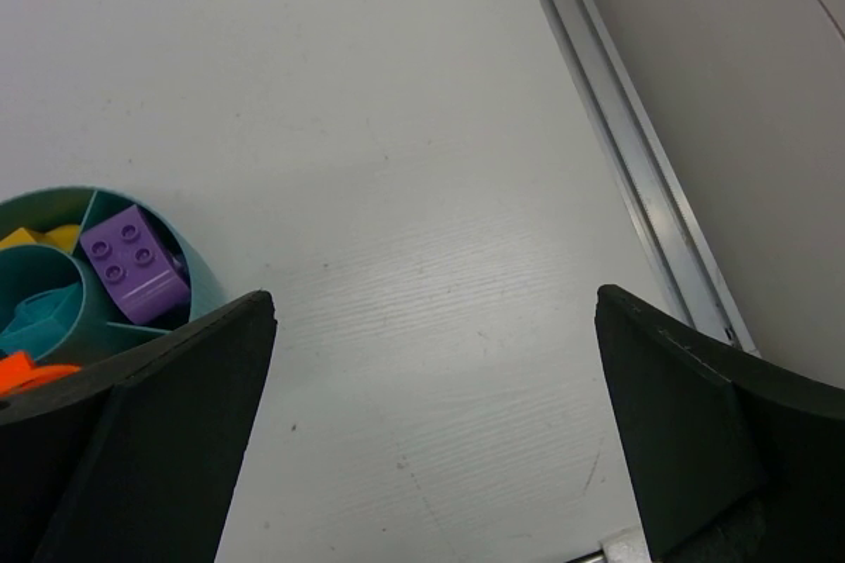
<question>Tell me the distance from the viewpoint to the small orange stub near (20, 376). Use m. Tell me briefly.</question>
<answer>That's 0.218 m.</answer>
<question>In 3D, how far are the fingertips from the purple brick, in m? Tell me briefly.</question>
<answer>0.204 m in a straight line.</answer>
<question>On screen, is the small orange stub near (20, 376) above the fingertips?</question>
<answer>No.</answer>
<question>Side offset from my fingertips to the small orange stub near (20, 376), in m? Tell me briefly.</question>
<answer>0.166 m left, approximately.</answer>
